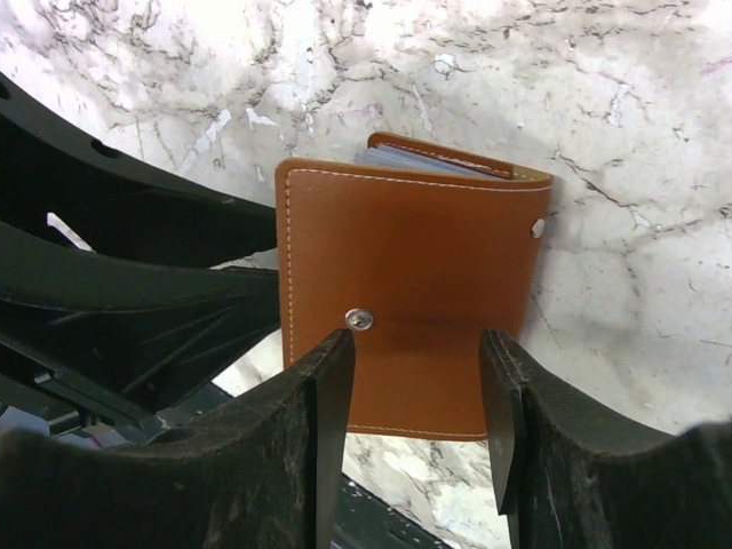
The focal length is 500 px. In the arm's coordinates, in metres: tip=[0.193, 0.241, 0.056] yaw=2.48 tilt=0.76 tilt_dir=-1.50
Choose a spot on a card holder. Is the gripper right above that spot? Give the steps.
Card holder: at (407, 245)
Spot straight below the gripper: (448, 318)
Offset right in the image: about -0.008 m
Offset up in the image: about 0.025 m
Image right, in the arm's axes = (cos(yaw), sin(yaw)) = (cos(2.48), sin(2.48)) = (-0.789, 0.614)
Image up, in the arm's axes = (-sin(yaw), cos(yaw)) = (-0.614, -0.789)
Move = offset right * image right + offset up * image up = -0.008 * (-0.789, 0.614) + 0.025 * (-0.614, -0.789) = (-0.009, -0.025) m
Goal = tip + move = (0.193, 0.241) + (-0.009, -0.025) = (0.184, 0.216) m
Distance to move = sqrt((-0.009)^2 + (-0.025)^2) = 0.027 m
Lined up (within 0.02 m)? 0.027 >= 0.02, so no
